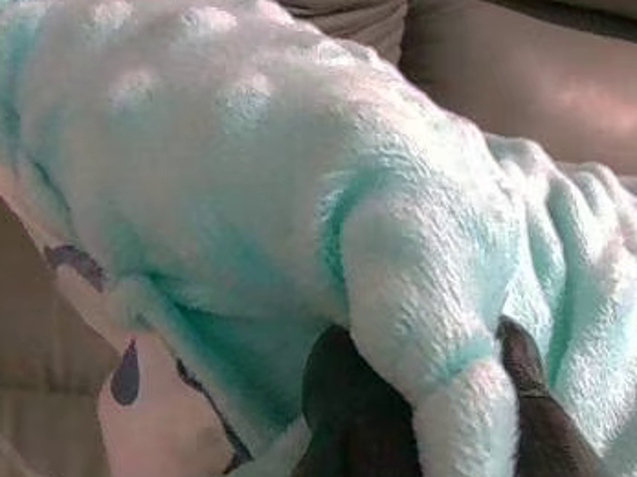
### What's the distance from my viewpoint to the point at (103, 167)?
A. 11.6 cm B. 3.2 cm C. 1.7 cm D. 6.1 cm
A.

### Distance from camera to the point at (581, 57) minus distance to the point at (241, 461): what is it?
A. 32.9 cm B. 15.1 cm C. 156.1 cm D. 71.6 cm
D.

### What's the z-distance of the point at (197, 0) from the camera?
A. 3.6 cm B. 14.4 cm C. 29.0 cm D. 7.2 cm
B.

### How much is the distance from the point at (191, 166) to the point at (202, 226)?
0.8 cm.

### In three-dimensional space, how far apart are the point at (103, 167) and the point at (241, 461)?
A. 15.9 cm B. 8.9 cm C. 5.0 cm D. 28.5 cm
C.

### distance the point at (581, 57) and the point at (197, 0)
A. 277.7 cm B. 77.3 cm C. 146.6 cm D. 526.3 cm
B.

